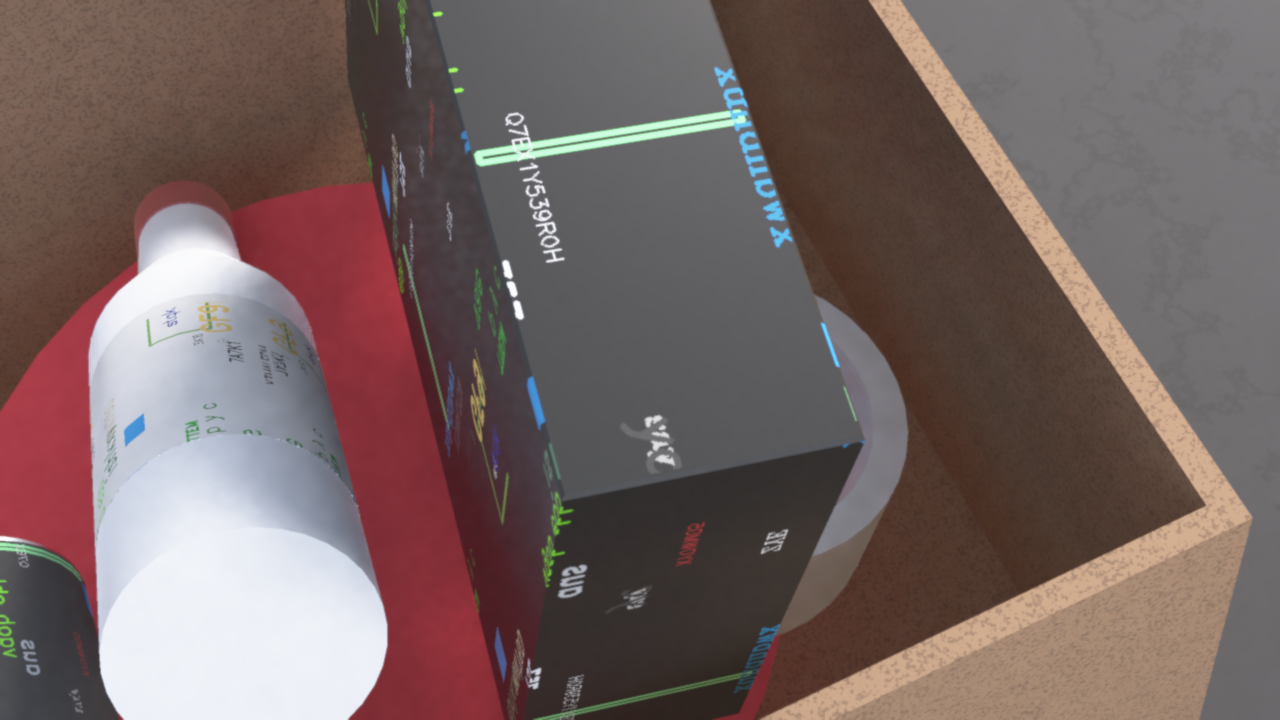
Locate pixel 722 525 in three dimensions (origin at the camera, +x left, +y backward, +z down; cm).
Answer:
(-1.6, -38.3, 3.2)

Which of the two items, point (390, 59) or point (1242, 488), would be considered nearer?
point (390, 59)

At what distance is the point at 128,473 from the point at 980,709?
0.655 ft

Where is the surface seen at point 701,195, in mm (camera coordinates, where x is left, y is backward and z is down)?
(-12, -386, -32)

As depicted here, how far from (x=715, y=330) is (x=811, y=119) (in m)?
0.281

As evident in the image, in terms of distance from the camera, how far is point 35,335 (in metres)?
0.680

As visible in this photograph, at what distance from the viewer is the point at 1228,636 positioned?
642 mm

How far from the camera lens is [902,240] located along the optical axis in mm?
594

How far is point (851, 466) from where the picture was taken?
0.374 metres

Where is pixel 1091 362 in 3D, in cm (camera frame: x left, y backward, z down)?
(-10.5, -46.5, 0.1)

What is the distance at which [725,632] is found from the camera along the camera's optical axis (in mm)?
440

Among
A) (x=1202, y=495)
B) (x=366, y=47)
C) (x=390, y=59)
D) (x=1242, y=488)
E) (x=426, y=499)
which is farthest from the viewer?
(x=1242, y=488)

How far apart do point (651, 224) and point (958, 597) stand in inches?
12.35

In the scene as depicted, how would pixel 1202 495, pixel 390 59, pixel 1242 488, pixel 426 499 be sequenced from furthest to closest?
pixel 1242 488
pixel 426 499
pixel 390 59
pixel 1202 495

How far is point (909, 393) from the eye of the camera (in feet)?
2.247

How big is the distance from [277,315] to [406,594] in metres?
0.123

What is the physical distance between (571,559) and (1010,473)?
248 millimetres

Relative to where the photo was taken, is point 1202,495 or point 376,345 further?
point 376,345

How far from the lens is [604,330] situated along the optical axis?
36.9 cm

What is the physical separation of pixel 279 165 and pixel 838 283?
0.667 feet

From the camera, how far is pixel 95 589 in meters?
0.596

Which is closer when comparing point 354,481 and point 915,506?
point 354,481

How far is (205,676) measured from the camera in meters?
0.423
